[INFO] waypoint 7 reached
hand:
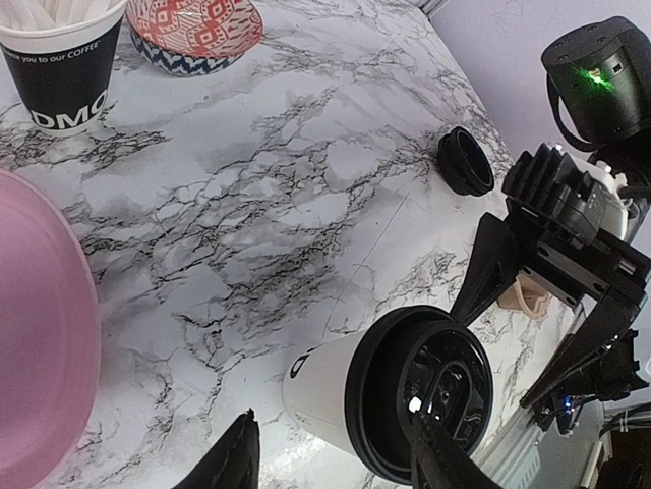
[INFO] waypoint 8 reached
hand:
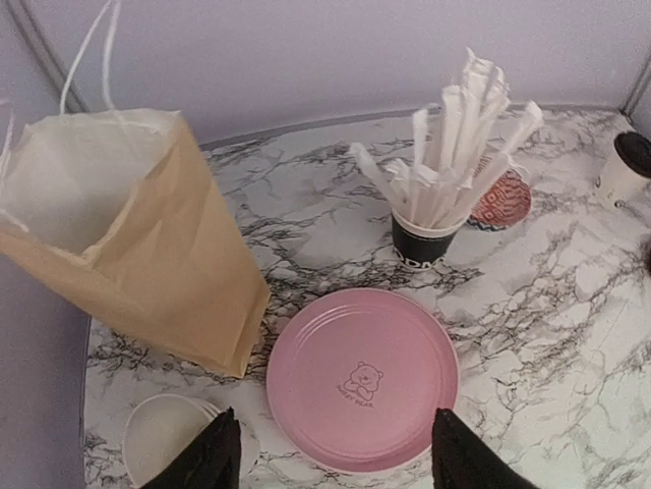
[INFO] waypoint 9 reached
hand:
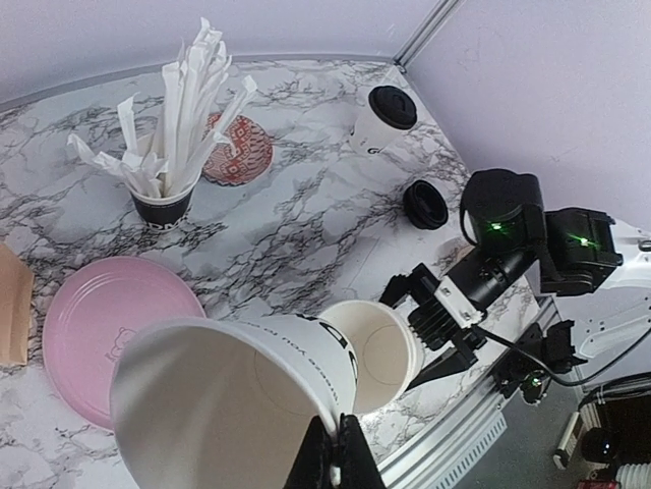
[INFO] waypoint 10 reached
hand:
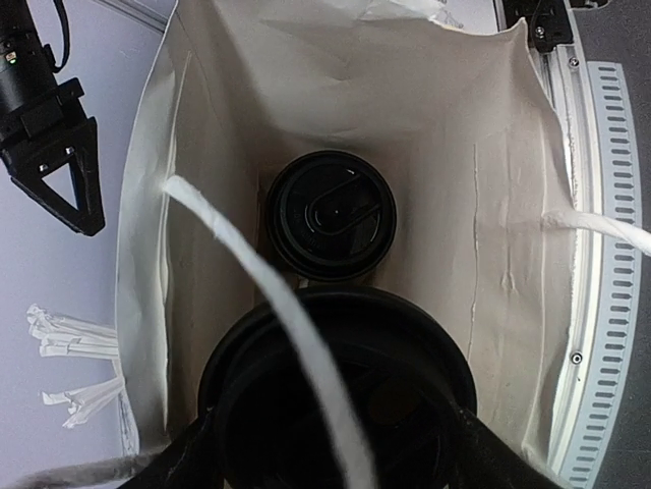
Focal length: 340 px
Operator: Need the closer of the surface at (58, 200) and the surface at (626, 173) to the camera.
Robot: The surface at (58, 200).
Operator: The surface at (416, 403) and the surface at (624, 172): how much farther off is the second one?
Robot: ~5.6 in.
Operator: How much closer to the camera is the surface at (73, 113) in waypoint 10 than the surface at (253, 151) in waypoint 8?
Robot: 15.2 in.
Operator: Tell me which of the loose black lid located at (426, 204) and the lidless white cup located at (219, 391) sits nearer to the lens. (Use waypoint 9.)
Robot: The lidless white cup.
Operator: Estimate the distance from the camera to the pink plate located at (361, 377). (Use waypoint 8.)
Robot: ~13.8 in.
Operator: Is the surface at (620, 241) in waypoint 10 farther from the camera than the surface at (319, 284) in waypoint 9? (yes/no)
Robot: No.
